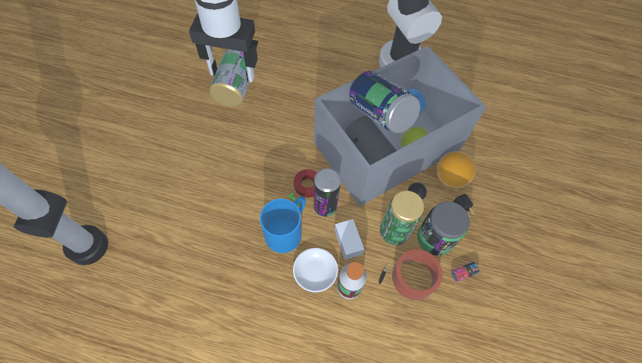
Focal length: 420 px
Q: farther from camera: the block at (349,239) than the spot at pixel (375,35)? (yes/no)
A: No
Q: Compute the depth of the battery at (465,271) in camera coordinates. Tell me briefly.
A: Estimated at 865 mm.
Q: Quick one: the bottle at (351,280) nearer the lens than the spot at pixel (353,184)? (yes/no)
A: Yes
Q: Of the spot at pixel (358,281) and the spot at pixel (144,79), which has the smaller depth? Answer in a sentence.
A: That's the spot at pixel (358,281).
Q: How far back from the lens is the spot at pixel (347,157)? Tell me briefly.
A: Close to 876 mm.
